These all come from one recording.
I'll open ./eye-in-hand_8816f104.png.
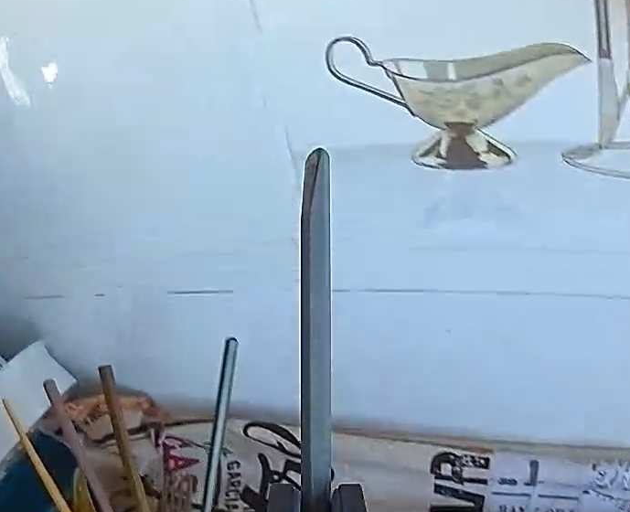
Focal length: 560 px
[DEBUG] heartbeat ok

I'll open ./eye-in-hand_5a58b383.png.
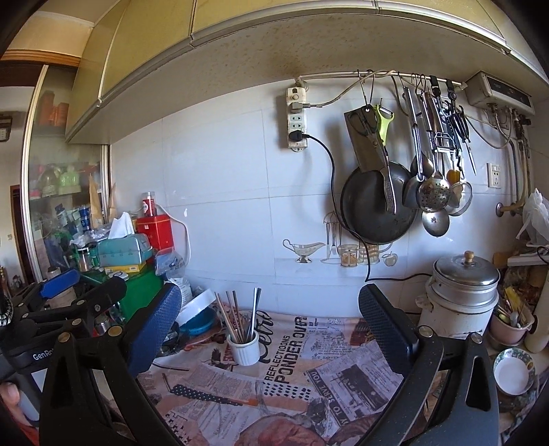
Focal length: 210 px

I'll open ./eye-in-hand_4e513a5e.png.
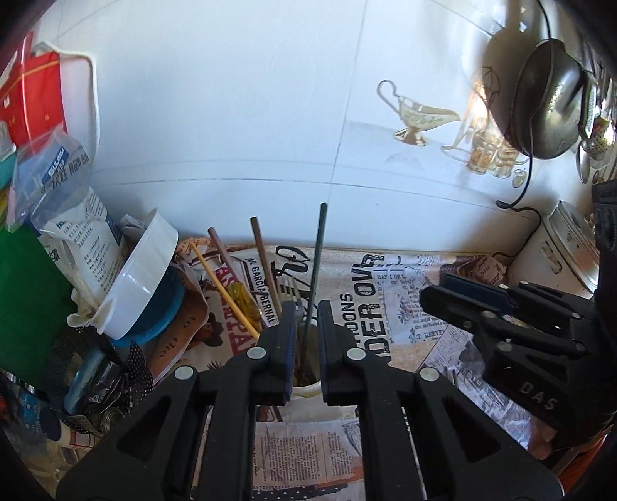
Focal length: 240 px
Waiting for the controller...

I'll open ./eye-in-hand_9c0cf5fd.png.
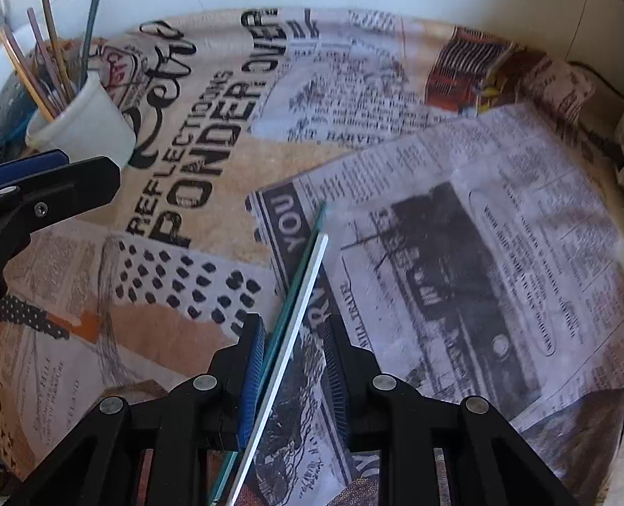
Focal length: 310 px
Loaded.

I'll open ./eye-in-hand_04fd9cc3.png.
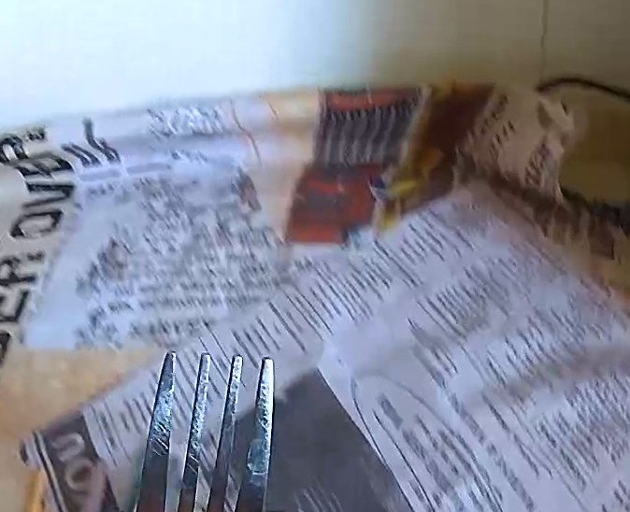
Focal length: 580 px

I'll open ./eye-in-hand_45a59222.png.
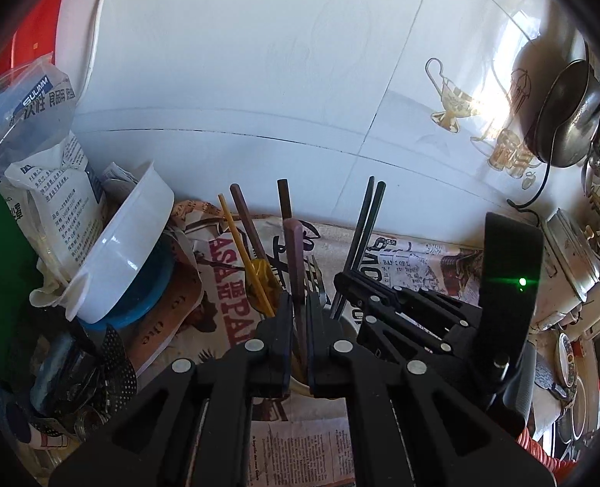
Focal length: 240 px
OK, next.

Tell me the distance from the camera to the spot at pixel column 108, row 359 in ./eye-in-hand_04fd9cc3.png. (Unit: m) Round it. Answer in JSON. {"result_m": 0.29}
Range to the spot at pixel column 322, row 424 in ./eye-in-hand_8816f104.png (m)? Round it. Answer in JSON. {"result_m": 0.12}
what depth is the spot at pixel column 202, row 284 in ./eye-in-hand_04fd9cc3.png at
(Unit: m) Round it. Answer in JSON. {"result_m": 0.32}
